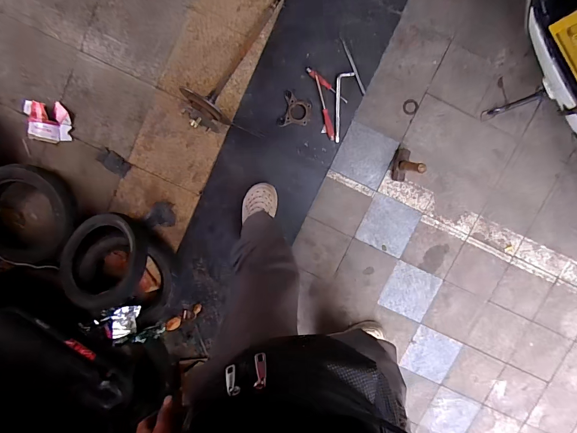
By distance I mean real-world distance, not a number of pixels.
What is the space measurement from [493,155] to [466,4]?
0.549 m

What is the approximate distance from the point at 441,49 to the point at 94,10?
1.255m

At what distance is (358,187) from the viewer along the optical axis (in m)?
1.289

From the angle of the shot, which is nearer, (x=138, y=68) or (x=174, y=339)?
(x=138, y=68)

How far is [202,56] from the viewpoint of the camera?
4.134ft

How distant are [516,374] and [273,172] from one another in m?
1.282

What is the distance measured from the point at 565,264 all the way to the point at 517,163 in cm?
45.1

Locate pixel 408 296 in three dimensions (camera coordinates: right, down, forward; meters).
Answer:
(0.481, 0.319, 1.332)

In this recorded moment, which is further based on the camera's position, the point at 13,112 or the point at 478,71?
the point at 13,112

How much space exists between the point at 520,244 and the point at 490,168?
12.78 inches

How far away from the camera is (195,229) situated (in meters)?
1.347

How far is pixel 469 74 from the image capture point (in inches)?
47.36

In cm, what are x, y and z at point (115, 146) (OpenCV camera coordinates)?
(-65.5, -26.5, 133.6)

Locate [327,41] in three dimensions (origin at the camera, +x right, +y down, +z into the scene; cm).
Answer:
(14.2, -62.7, 122.0)

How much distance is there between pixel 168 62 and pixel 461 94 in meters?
1.072

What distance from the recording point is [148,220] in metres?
1.349

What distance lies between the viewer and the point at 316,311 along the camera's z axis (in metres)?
1.355

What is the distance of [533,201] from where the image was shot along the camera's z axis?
1253 mm

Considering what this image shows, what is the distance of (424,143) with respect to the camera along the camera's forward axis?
1.233 meters

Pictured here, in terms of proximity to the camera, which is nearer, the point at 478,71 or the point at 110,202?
the point at 478,71

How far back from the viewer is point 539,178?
1236mm
